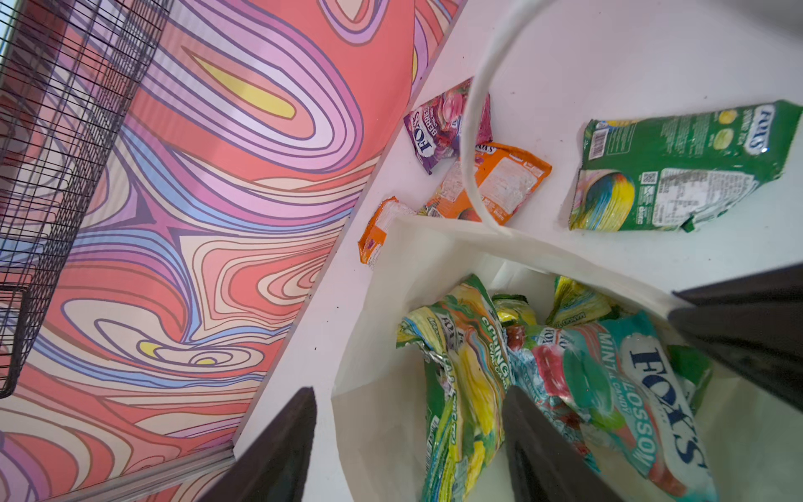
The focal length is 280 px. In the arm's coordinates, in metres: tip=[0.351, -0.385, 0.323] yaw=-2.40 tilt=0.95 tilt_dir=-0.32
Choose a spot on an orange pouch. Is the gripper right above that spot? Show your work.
Orange pouch: at (380, 220)
Spot straight below the gripper: (509, 375)
Gap right in the image ~ -0.217 m
Gap up in the image ~ 0.212 m
Image right, in the arm's axes = (cos(yaw), sin(yaw)) = (cos(-2.40), sin(-2.40)) = (-0.737, -0.675)
Image up, in the arm's axes = (-sin(yaw), cos(yaw)) = (0.675, -0.737)
Move = gap right * image right + gap up * image up = -0.217 * (-0.737, -0.675) + 0.212 * (0.675, -0.737) = (0.303, -0.010) m
Target = tip + move = (0.351, -0.385) + (0.303, -0.010) = (0.654, -0.395) m
Length of the move = sqrt(0.303**2 + (-0.010)**2) = 0.303 m
Lined up (within 0.02 m)? 0.303 >= 0.02, so no
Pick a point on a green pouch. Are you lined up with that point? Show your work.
Green pouch: at (667, 171)
Spot straight below the gripper: (509, 375)
Gap right in the image ~ 0.145 m
Gap up in the image ~ 0.171 m
Image right, in the arm's axes = (cos(yaw), sin(yaw)) = (cos(-2.40), sin(-2.40)) = (-0.737, -0.675)
Image up, in the arm's axes = (-sin(yaw), cos(yaw)) = (0.675, -0.737)
Move = gap right * image right + gap up * image up = 0.145 * (-0.737, -0.675) + 0.171 * (0.675, -0.737) = (0.009, -0.224) m
Target = tip + move = (0.351, -0.385) + (0.009, -0.224) = (0.360, -0.609) m
Length of the move = sqrt(0.009**2 + (-0.224)**2) = 0.224 m
Lined up (within 0.02 m)? 0.224 >= 0.02, so no
